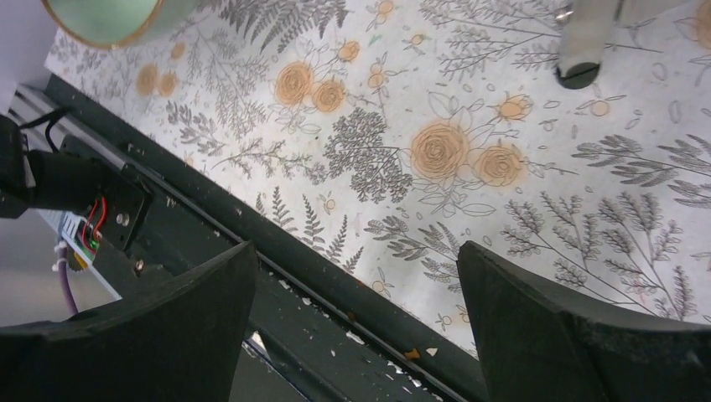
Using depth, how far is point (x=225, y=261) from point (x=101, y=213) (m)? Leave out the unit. 0.373
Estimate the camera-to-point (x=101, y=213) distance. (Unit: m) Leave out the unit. 0.400
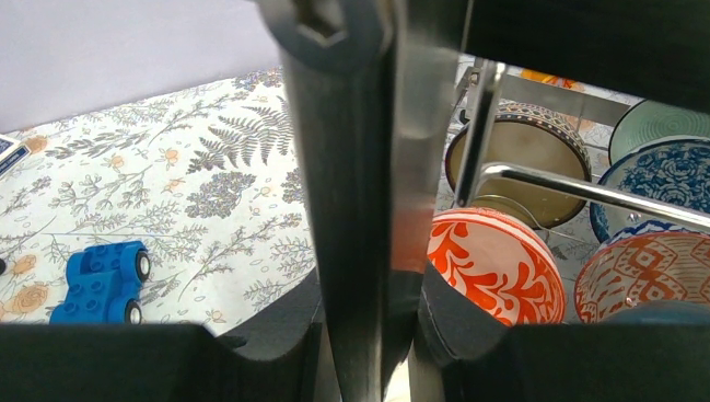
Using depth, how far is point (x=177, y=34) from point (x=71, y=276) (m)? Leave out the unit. 0.289
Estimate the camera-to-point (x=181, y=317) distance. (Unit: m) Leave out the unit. 0.402
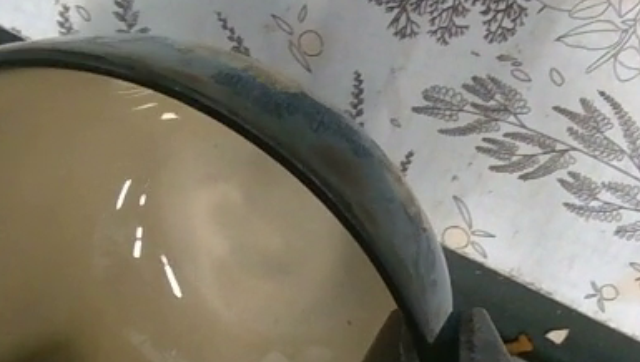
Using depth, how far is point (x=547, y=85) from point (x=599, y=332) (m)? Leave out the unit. 0.085
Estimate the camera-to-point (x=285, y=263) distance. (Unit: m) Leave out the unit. 0.168
